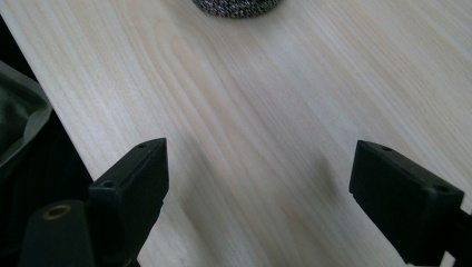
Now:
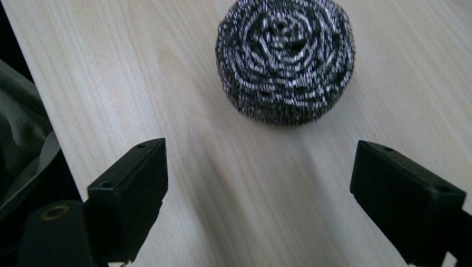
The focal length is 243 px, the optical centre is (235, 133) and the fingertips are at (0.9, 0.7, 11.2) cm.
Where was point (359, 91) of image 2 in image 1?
out of view
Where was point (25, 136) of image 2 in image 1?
[6, 115]
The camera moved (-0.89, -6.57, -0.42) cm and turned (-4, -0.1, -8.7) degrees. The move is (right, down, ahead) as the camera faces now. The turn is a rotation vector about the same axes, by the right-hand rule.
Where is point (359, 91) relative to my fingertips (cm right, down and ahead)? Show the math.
Match in image 1: out of view, so can't triangulate
Estimated depth ≈ 13.0 cm
Right of the camera = (x - centre x) * depth / focal length = (359 - 235) * 13.0 / 243 = 6.6 cm
Down from the camera = (y - centre y) * depth / focal length = (91 - 133) * 13.0 / 243 = -2.2 cm
From the fingertips = (right, down, depth) - fingertips = (6.6, -2.2, 13.0) - (0.9, 0.7, 11.2) = (5.7, -2.9, 1.8) cm
Is that point where the fingertips would close? no
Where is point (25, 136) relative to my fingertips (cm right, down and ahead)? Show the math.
Match in image 1: (6, 115)
Lens distortion: small
Corrected for the turn = (6, 115) rotated by (4, 0.1, 8.7) degrees = (11, 63)
Parallax in y = 63 - 136 = -73 px
Pixels from centre = 63 - 133 = -70 px
Depth = (focal length * move down - pixels from centre * move ahead) / parallax = (243 * (-6.57) - (-70) * (-0.42)) / (-73) = (-1596.51 - 29.4) / (-73) = -1625.91 / (-73) = 22.3 cm
Right of the camera ≈ -19.6 cm
Down from the camera ≈ 0.3 cm
From the fingertips = (right, down, depth) - fingertips = (-19.6, 0.3, 22.3) - (0.9, 0.7, 11.2) = (-20.5, -0.4, 11.1) cm
Is that point where the fingertips would close? no
